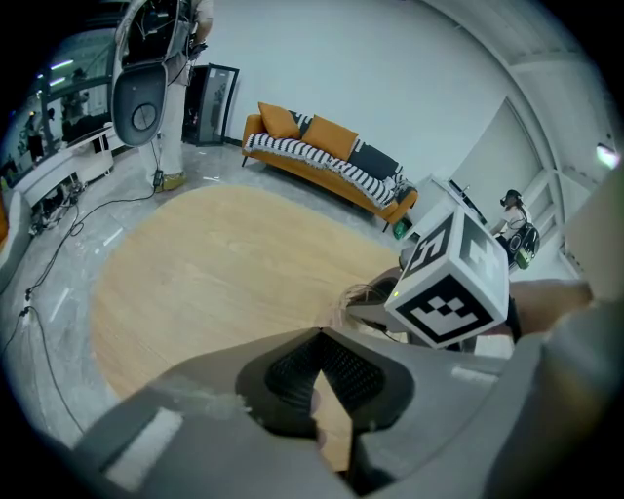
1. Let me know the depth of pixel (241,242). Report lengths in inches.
approx. 9.6 in
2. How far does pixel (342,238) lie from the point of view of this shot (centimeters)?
approx. 36.4 cm
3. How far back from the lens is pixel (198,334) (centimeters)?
approx. 13.6 cm
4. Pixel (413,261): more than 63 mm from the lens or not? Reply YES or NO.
YES
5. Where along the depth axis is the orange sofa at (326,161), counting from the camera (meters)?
approx. 1.121 m
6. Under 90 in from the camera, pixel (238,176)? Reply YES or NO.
YES
